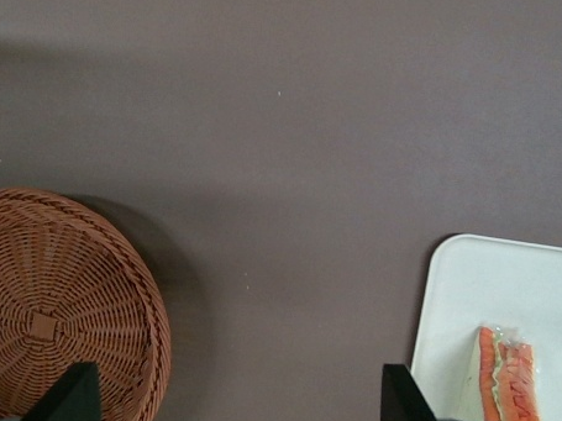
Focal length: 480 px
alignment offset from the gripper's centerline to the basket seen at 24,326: Left: 26cm, then down: 12cm.
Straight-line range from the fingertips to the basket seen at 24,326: 43cm.
